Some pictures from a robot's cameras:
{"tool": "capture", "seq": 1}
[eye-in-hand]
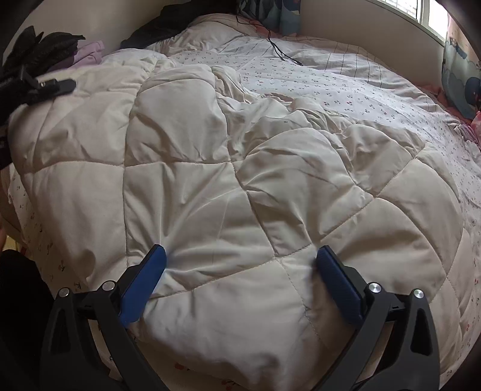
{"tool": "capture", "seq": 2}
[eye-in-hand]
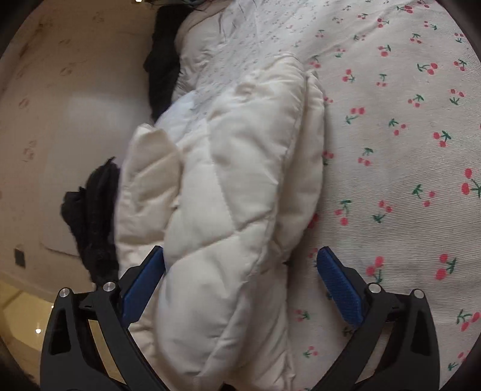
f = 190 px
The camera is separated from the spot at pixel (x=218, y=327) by 8 cm.
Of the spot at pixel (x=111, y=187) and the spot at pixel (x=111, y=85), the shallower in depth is the spot at pixel (x=111, y=187).
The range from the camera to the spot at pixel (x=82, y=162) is 65 cm.
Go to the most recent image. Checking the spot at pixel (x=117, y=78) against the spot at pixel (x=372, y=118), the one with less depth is the spot at pixel (x=372, y=118).
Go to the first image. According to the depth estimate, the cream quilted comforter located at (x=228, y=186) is 14 cm from the camera.
